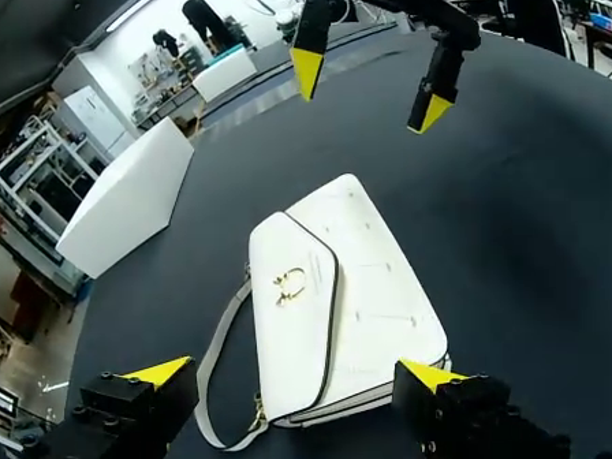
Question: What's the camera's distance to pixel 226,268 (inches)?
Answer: Around 14.9 inches

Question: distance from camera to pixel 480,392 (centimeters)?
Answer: Around 6.0 centimeters

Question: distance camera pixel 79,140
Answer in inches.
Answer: Around 132.4 inches

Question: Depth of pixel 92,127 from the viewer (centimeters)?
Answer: Around 363.4 centimeters

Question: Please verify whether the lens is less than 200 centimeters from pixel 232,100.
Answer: Yes

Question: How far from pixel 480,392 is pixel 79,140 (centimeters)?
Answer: Around 509.2 centimeters

